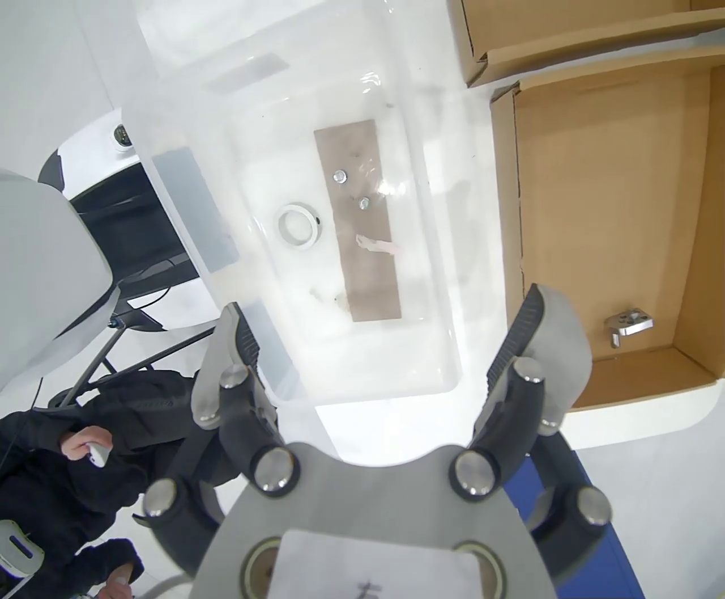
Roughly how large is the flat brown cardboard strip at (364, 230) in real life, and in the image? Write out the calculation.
Real size ≈ 21.4 cm
Edge pixels: (344, 125), (381, 319)
Size in the image = √((381 − 344)² + (319 − 125)²) = 197 px
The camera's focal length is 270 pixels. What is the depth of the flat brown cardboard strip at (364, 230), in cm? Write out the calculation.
Depth = focal length × real size / size in the image = 270 × 21.4 / 197 = 29.3 cm
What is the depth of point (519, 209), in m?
0.213
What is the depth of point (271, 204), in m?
0.288
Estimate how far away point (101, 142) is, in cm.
60.8
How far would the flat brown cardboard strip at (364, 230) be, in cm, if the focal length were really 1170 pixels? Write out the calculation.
Depth = focal length × real size / size in the image = 1170 × 21.4 / 197 = 127.1 cm
